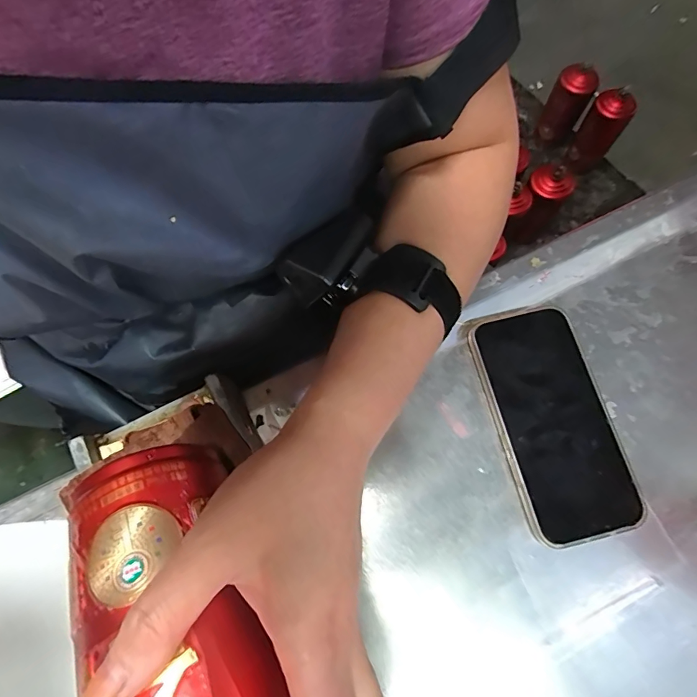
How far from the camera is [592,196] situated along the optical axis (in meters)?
0.99

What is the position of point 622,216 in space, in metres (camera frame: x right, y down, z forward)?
(0.222, -0.107, 0.345)

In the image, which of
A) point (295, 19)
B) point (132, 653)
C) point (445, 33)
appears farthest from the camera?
point (445, 33)

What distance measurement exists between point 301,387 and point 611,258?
0.27m

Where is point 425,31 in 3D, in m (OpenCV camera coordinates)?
(0.037, -0.155, 0.208)

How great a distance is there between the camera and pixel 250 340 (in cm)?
30.7

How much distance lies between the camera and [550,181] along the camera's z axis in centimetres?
79.9

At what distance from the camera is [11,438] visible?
95.9 cm

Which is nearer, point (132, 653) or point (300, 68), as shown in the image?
point (132, 653)

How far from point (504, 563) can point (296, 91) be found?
298mm

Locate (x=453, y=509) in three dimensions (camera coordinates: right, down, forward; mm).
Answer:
(71, 109, 288)

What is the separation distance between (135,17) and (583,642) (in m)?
0.39

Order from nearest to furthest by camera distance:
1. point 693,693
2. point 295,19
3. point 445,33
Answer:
point 295,19 < point 445,33 < point 693,693

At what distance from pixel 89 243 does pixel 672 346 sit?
1.266 feet

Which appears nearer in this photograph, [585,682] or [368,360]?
[368,360]

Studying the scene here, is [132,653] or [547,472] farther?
[547,472]

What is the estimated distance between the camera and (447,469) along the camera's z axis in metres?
0.29

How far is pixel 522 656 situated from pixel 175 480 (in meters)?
0.24

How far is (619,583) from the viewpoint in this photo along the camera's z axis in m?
0.28

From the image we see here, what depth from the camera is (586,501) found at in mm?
277

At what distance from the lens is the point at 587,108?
89.2 centimetres

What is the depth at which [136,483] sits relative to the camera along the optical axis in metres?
0.19

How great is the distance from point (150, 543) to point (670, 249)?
411mm
